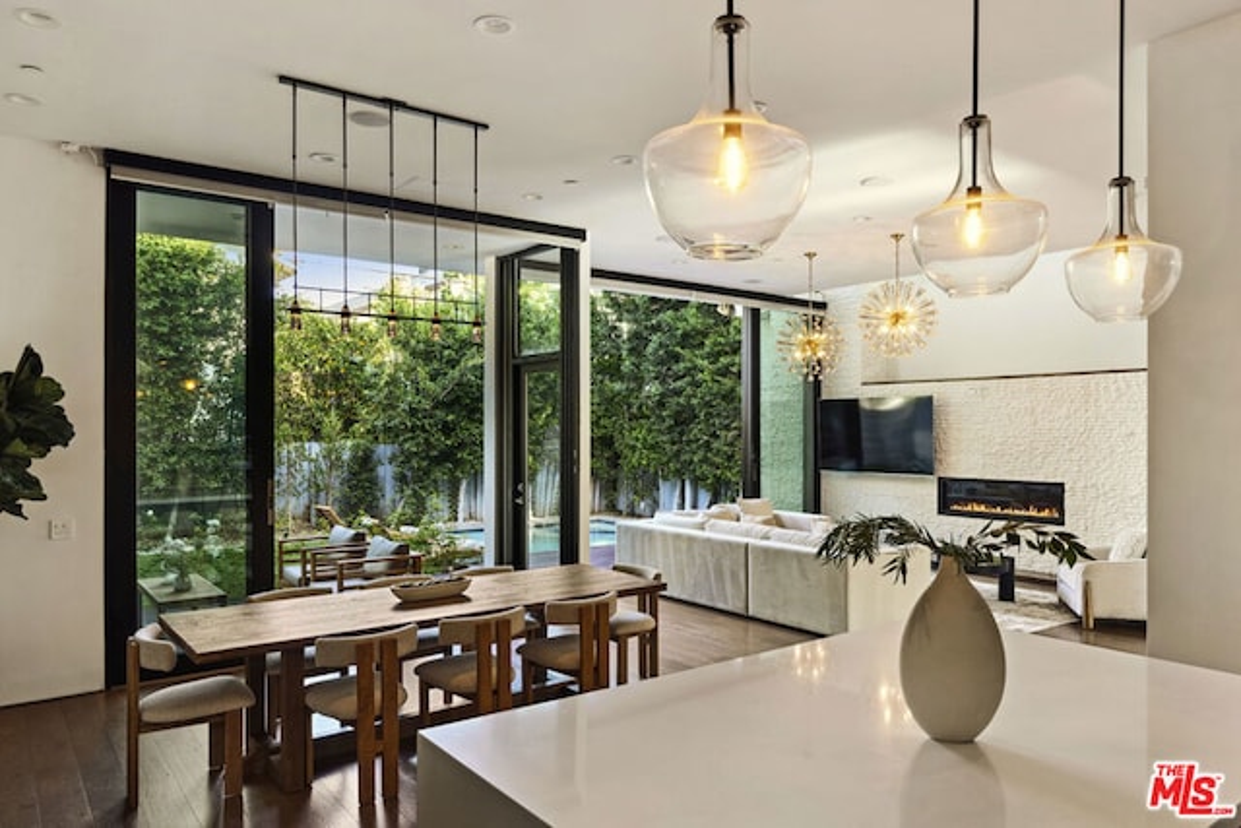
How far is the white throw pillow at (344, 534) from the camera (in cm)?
696.9
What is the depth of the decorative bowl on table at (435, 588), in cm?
397.3
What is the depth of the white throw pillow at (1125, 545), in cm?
664.8
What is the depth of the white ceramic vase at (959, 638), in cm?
164.5
